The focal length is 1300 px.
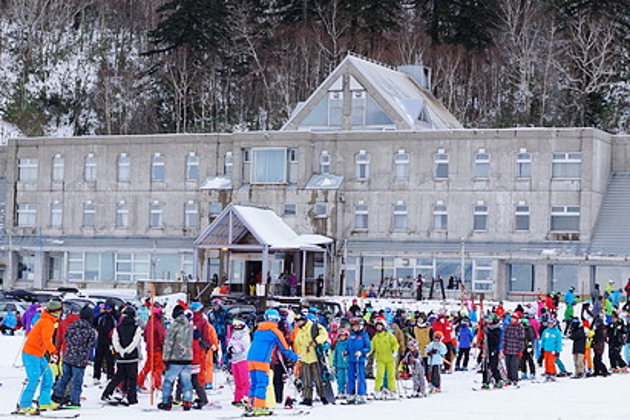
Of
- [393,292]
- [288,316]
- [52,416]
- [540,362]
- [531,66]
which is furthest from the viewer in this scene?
[531,66]

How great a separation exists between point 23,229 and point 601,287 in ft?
87.4

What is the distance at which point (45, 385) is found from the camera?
1804 cm

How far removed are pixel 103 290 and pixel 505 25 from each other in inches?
1347

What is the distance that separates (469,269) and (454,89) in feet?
73.8

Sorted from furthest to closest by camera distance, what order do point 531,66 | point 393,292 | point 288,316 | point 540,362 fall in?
point 531,66 > point 393,292 > point 540,362 > point 288,316

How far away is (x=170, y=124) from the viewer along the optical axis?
79872 mm

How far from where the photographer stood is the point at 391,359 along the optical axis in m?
22.6

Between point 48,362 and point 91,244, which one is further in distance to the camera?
point 91,244

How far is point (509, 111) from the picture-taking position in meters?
78.4

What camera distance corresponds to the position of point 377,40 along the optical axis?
75800 millimetres

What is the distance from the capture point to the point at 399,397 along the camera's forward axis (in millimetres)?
22830

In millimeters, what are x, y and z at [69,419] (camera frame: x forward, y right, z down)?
(17442, -3318, 2830)

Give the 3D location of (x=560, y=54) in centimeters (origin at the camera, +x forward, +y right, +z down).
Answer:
(7682, 1433, -908)

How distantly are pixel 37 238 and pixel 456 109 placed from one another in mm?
26988

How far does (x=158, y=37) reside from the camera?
77520 millimetres

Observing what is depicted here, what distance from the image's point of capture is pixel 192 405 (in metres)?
19.3

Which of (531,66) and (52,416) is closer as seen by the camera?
(52,416)

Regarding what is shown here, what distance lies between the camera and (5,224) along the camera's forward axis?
61283 millimetres

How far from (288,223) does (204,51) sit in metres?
23.8

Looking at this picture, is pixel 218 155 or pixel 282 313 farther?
pixel 218 155

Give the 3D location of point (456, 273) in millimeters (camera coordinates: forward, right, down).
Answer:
(54439, 5885, 2660)

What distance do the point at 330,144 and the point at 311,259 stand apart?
16.8 ft
